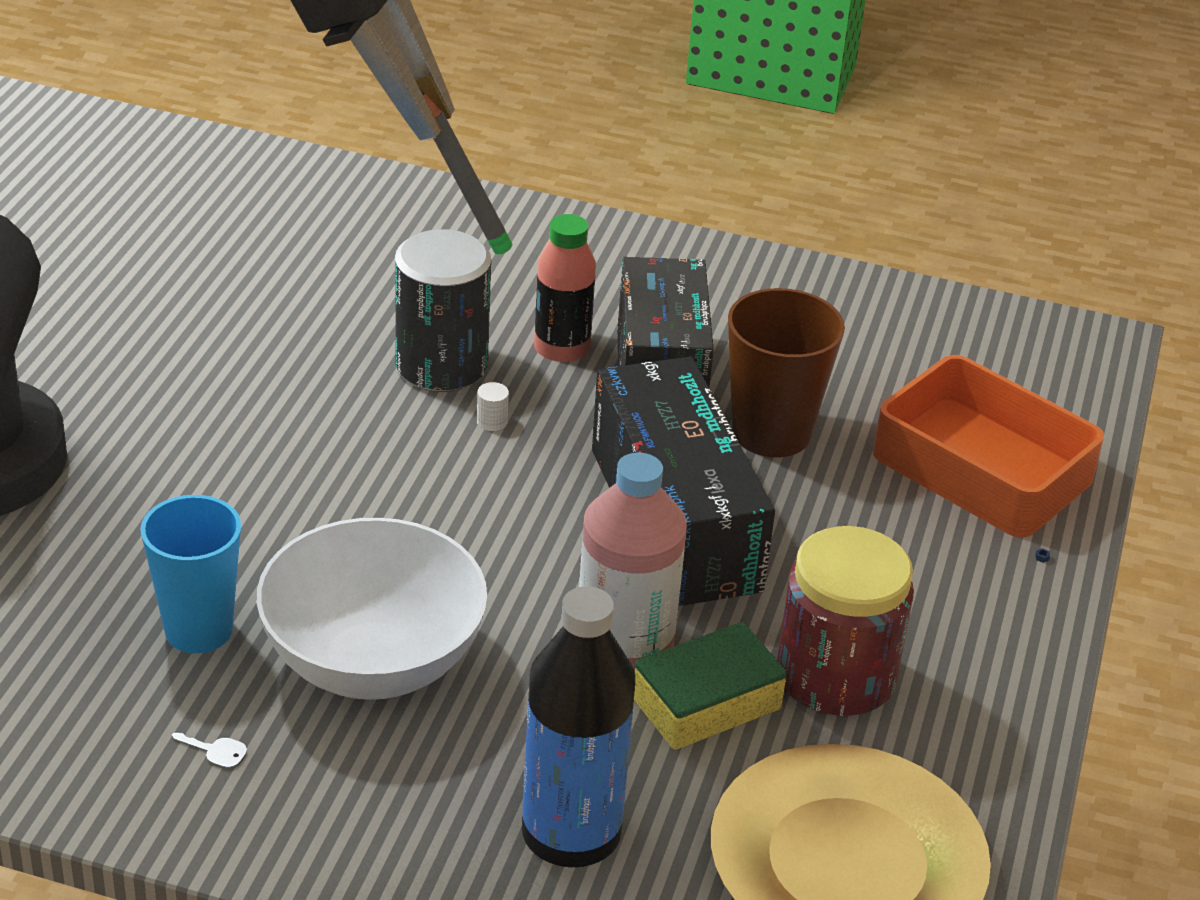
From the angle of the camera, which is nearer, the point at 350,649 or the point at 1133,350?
the point at 350,649

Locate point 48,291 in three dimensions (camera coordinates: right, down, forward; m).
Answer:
(-0.455, -0.131, 1.863)

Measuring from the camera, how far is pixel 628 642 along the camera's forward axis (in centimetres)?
153.7

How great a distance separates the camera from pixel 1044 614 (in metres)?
1.626

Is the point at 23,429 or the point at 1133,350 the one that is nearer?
the point at 23,429

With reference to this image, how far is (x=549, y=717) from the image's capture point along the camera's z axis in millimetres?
1343

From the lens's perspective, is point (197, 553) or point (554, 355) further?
point (554, 355)

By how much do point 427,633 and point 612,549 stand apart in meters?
0.161

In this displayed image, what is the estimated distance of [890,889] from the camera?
141.5cm

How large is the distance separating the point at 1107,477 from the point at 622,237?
1.578 feet

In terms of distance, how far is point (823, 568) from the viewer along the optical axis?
148.9 cm

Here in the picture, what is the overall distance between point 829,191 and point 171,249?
5.398 ft

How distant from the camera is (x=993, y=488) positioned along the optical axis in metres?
1.682

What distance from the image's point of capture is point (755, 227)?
10.832 feet

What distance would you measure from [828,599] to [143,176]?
841 mm

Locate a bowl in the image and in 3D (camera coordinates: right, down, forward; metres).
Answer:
(371, 606), at (-0.160, 0.110, 1.582)

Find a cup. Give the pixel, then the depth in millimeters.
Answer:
[194,569], 1487 millimeters

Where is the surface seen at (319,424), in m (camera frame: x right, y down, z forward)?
(-0.217, -0.020, 1.748)

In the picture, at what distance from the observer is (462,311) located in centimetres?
173.9
